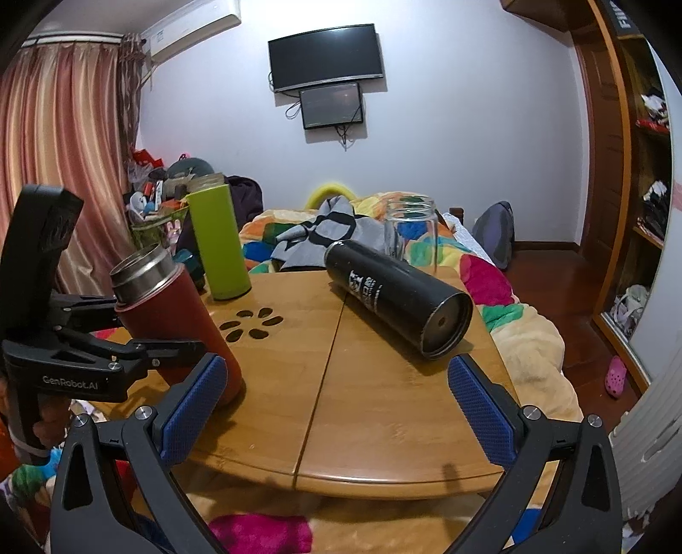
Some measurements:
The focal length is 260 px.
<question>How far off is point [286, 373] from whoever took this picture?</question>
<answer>Estimated at 22.3 cm.</answer>
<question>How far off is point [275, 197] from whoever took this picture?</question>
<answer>Estimated at 188.1 cm.</answer>
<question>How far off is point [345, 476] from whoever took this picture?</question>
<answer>Estimated at 13.3 cm.</answer>
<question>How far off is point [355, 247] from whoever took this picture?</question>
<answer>Estimated at 31.8 cm.</answer>
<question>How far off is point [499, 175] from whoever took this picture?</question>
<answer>Estimated at 154.5 cm.</answer>
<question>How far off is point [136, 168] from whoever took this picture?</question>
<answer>Estimated at 159.2 cm.</answer>
